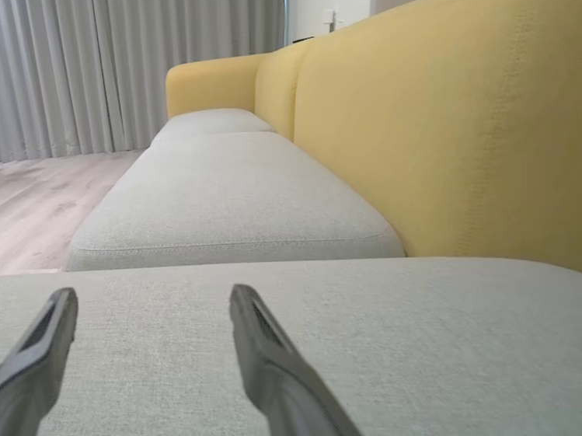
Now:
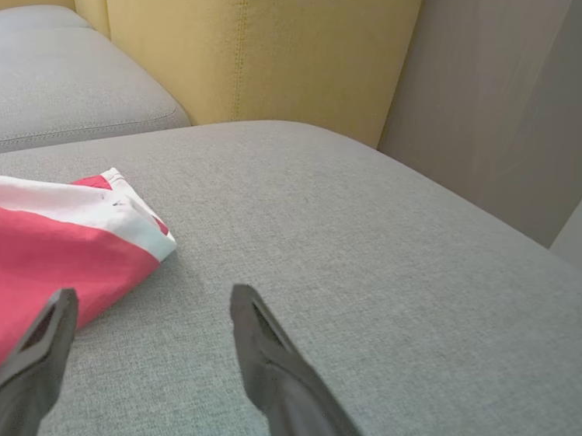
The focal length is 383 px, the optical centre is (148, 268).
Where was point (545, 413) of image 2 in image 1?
out of view
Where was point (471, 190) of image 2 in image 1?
out of view
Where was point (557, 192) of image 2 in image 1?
out of view
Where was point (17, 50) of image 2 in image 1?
[213, 155]
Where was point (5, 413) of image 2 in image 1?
on the gripper
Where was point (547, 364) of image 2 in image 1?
out of view
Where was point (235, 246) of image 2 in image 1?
out of view
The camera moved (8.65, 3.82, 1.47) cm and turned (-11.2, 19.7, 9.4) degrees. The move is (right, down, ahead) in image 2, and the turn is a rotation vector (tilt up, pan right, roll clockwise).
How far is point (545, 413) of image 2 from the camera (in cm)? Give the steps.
Same point in image 1: out of view, so can't triangulate
Estimated depth ≈ 15.8 cm
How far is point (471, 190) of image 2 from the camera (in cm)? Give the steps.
Same point in image 1: out of view, so can't triangulate
Estimated depth ≈ 54.6 cm
